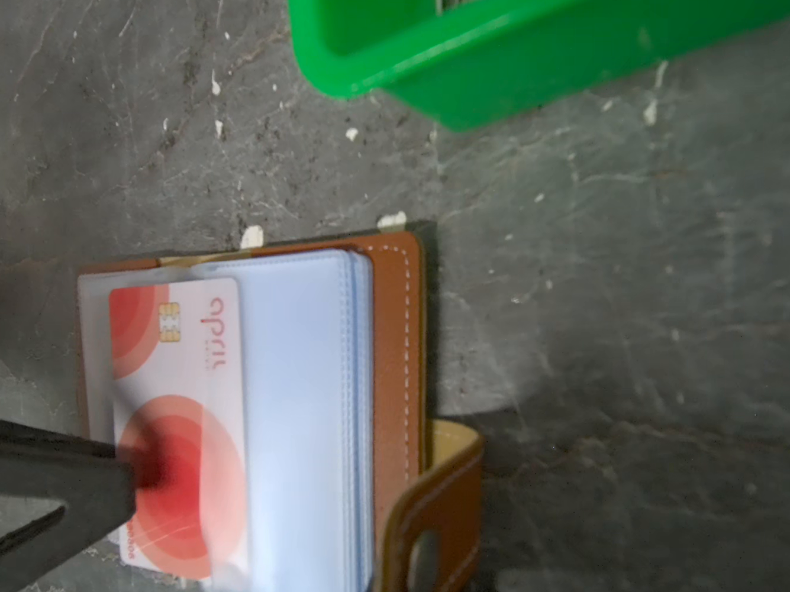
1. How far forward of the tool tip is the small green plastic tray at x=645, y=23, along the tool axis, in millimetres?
10
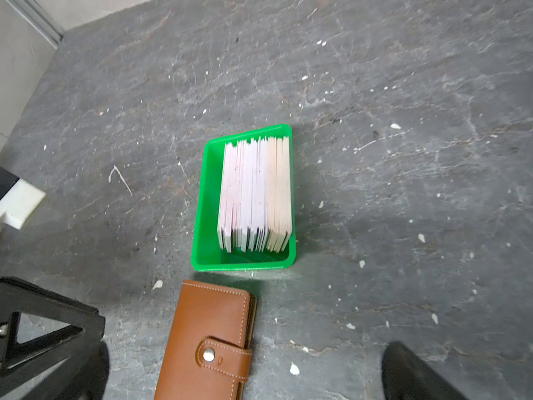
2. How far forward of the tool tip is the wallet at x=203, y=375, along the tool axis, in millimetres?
83
